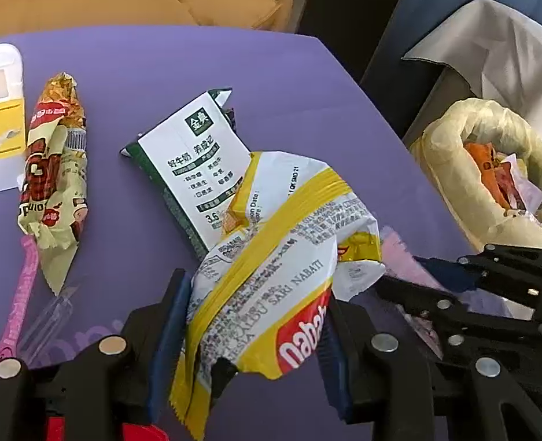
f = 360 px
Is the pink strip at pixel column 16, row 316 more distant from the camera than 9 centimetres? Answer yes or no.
yes
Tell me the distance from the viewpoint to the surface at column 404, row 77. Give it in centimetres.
It's 67.9 centimetres away.
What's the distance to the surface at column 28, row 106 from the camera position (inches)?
Somewhere near 8.7 inches.
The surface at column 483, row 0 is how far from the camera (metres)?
I'd estimate 0.498 metres.
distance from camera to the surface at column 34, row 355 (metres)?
Around 0.141 metres.
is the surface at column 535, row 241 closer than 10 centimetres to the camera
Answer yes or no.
no
